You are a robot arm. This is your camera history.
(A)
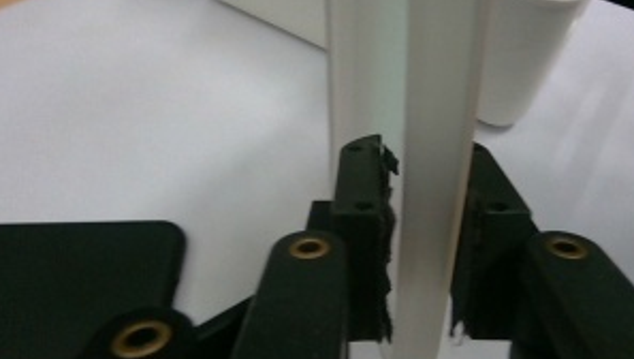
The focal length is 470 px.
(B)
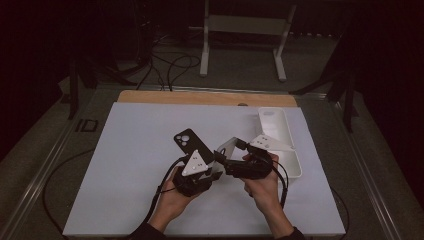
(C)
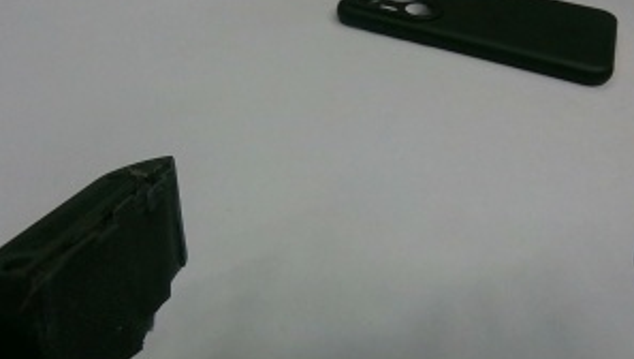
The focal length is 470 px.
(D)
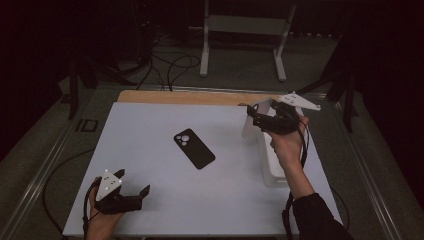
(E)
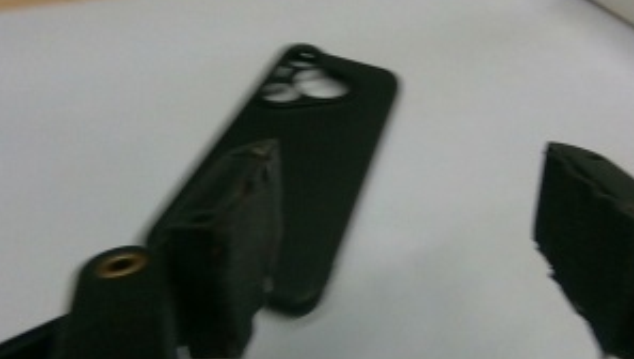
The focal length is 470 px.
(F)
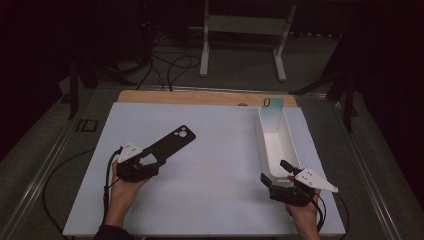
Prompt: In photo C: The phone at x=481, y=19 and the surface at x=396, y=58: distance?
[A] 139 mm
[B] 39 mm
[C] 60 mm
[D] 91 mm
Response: C

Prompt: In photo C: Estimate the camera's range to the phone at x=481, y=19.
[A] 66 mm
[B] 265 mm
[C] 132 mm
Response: B

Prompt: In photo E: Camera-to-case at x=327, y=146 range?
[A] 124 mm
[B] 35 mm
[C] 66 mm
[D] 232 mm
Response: D

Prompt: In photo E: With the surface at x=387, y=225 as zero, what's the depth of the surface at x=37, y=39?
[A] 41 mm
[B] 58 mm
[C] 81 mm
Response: C

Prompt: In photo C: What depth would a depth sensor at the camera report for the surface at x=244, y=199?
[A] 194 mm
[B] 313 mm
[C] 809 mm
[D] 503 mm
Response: A

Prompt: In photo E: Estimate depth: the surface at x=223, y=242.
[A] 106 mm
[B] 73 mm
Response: B

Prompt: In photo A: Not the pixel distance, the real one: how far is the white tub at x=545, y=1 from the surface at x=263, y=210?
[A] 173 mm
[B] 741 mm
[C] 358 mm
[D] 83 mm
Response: A

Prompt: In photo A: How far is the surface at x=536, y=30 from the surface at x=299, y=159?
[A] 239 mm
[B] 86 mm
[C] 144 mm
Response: C

